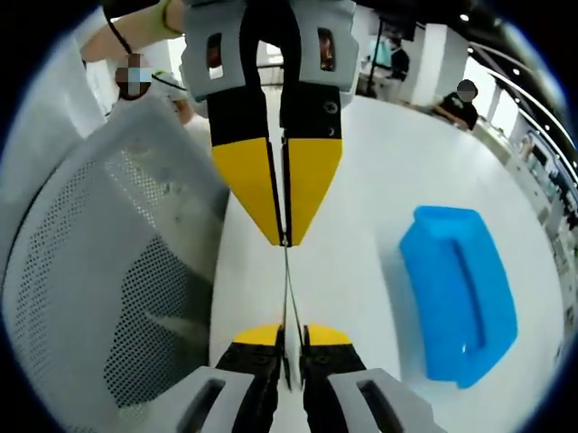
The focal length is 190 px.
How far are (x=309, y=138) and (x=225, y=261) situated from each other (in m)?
0.144

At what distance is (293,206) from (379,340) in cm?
14.0

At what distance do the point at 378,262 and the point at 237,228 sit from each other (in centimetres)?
14.8

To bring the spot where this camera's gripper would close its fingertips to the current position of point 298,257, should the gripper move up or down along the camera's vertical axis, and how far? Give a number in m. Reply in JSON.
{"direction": "up", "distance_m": 0.038}

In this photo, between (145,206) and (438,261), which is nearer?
(438,261)

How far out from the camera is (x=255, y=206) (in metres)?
0.070

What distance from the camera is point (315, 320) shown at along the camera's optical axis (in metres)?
0.143

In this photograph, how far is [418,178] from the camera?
0.855 feet

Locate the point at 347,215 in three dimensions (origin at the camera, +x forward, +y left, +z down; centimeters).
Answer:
(20.8, -6.3, -1.8)

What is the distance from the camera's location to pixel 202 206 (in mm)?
205

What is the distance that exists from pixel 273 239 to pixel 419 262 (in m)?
0.148

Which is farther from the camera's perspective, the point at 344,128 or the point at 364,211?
the point at 344,128

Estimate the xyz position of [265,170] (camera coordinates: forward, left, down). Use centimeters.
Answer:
(6.5, 0.9, -2.2)

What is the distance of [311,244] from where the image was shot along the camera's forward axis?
7.29 inches

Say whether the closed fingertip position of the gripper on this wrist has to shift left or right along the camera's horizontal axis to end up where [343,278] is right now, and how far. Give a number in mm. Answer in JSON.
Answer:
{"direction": "right", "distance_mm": 44}

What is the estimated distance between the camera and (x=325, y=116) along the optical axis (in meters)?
0.062

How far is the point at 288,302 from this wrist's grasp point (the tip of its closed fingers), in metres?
0.028

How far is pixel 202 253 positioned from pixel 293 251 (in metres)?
0.101

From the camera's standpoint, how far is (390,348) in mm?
125

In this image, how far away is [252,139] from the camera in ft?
0.200

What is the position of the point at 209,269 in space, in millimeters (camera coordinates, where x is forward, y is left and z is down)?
(197, 91, 42)

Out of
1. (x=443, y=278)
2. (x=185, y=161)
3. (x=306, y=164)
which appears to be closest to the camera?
(x=306, y=164)

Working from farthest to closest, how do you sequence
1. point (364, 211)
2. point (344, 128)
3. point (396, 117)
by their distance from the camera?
point (396, 117)
point (344, 128)
point (364, 211)

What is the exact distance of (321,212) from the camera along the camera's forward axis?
8.23 inches

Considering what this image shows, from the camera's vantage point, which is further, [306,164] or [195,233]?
[195,233]

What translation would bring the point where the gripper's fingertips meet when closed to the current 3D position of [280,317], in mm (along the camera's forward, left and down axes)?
(19, 13, 9)

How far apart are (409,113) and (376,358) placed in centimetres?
76.6
